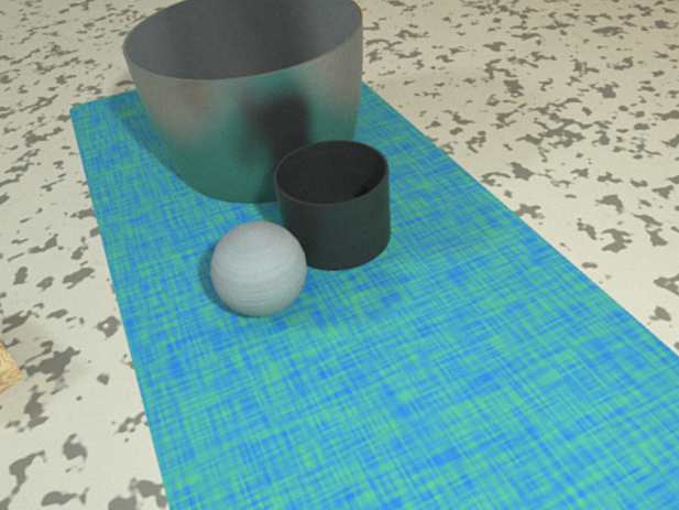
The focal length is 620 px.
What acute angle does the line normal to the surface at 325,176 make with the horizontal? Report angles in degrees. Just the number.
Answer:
0
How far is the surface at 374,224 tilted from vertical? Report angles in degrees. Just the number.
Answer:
0
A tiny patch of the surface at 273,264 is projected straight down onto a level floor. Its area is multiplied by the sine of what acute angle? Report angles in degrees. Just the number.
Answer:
40
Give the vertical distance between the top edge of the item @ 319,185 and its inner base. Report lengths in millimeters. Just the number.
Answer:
34
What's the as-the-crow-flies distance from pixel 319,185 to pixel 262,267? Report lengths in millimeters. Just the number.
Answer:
91
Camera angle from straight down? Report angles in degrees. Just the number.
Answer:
48
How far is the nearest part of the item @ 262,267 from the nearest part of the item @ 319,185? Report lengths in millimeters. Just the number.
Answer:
8
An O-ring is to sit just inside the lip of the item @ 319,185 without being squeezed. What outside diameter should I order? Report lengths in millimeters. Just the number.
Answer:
53
